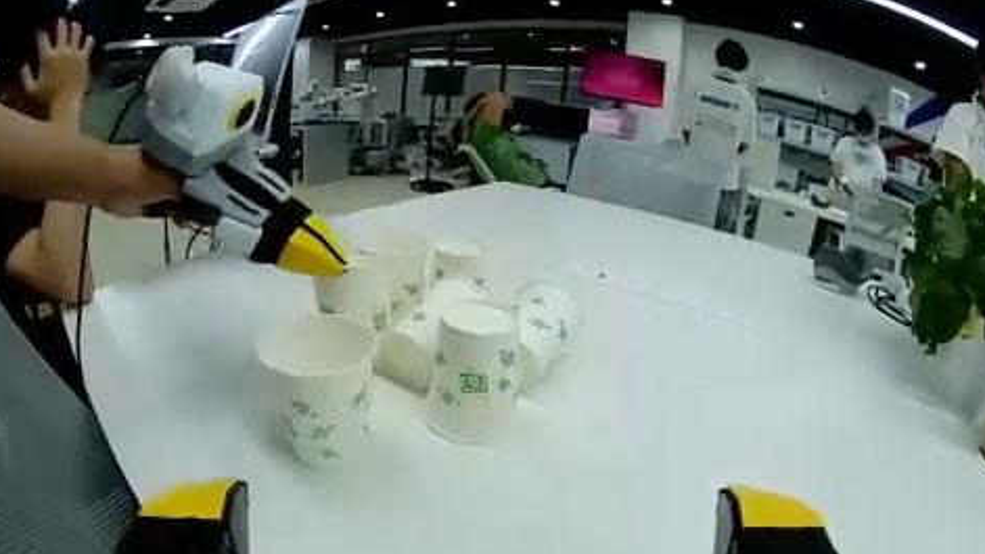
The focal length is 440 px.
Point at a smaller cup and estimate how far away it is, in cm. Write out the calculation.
Position in the image: (358, 293)
Edge pixels: (316, 294), (390, 294)
Size in the image = 390 − 316 = 74 px
Actual size ≈ 5.9 cm
Distance from the camera = focal length × actual size ÷ size in the image = 440 × 5.9 ÷ 74 = 35.1 cm
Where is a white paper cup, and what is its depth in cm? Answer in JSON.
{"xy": [404, 358], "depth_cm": 34.4}
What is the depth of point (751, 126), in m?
1.968
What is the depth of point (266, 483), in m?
0.235
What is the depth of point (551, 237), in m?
0.828
